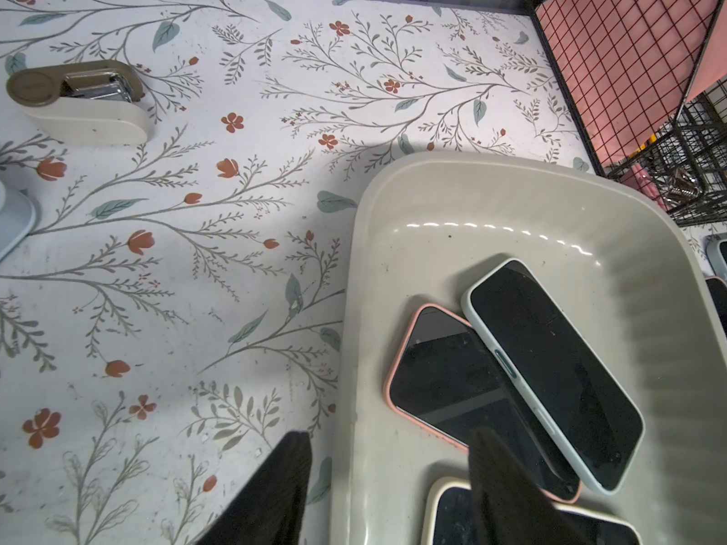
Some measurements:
the spot at column 714, row 311 depth (centimeters) = 18.6
depth difference (the spot at column 516, row 25 farther than the spot at column 695, row 468) (centimeters) = 16.3
the spot at column 710, row 315 observed depth (centimeters) = 18.3
